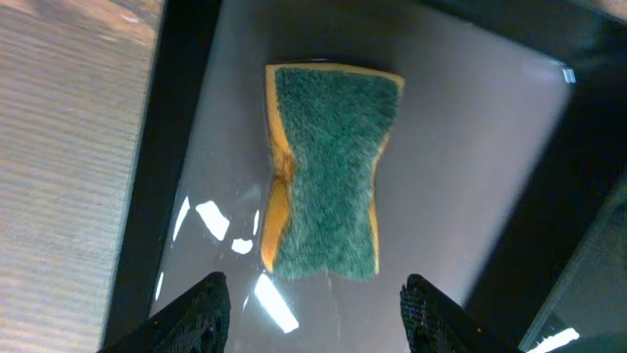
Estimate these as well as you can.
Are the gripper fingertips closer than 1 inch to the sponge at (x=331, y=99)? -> no
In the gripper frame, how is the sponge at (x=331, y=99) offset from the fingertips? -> right: 0.7 cm, then up: 4.5 cm, then forward: 5.1 cm
